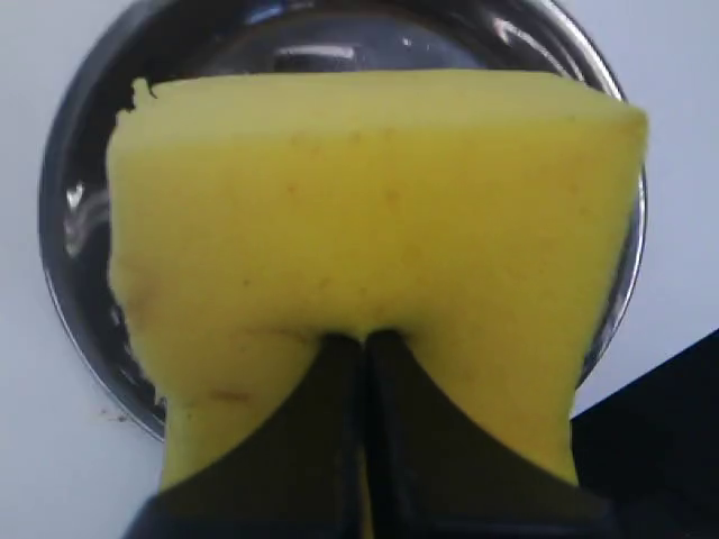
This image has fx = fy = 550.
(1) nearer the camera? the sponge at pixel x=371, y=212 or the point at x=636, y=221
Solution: the sponge at pixel x=371, y=212
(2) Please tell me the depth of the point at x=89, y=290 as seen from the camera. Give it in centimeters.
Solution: ~21.9 centimeters
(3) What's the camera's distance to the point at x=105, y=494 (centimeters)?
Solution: ~28.2 centimeters
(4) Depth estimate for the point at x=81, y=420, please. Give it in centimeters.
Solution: ~26.8 centimeters
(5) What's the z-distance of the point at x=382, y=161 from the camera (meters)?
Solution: ~0.114 meters
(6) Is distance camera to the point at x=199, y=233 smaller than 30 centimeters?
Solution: yes
